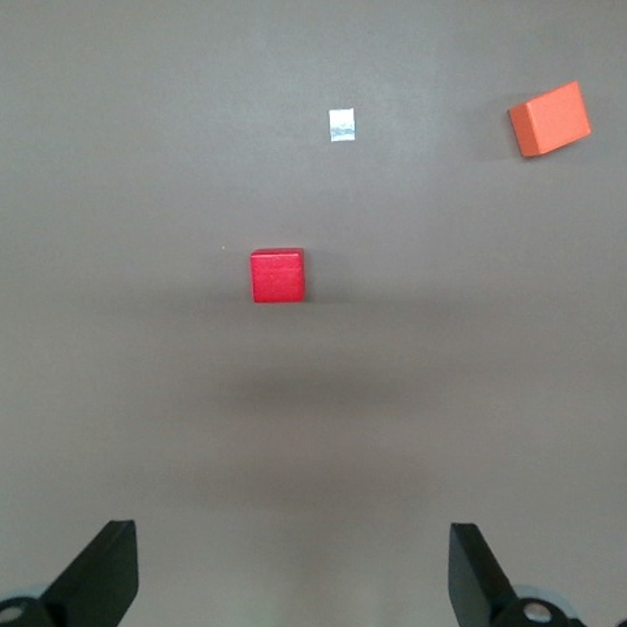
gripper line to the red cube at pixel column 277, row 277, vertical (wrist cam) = 3.4 inches up.
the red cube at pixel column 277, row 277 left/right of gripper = Left.
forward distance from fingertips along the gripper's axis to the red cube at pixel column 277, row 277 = 14.3 inches.
